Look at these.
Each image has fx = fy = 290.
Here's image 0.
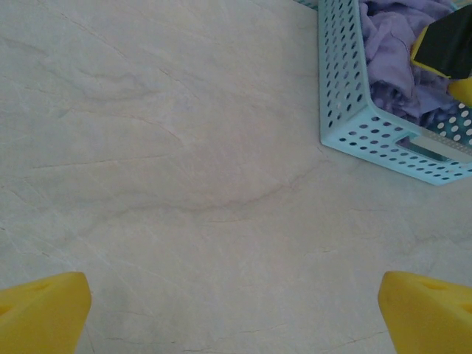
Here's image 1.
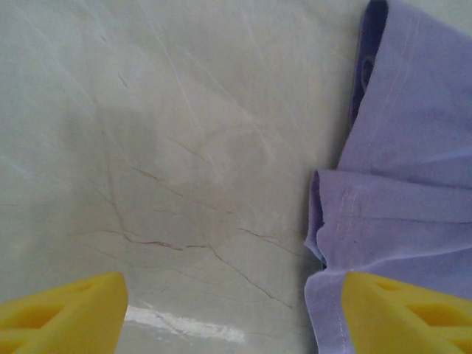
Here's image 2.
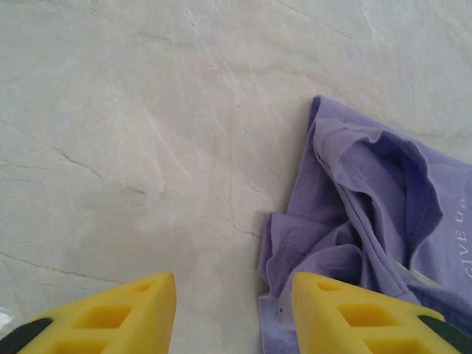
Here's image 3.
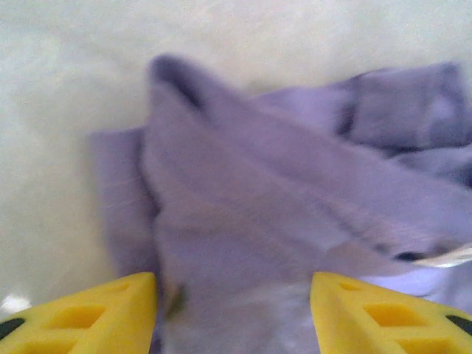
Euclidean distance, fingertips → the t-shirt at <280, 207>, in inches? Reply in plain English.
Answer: Close to 1.2 in.
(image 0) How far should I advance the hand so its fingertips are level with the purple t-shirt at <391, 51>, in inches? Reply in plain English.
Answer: The purple t-shirt at <391, 51> is 9.9 in ahead.
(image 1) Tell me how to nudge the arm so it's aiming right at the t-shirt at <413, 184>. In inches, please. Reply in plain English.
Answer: Just 3.9 in to the right and 0.0 in up.
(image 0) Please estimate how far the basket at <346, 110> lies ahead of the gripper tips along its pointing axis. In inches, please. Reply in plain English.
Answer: That'd be 8.8 in.
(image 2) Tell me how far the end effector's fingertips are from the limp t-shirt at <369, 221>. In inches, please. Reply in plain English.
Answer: 4.0 in from the fingertips.
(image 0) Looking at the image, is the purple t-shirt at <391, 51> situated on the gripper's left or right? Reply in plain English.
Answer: Right.
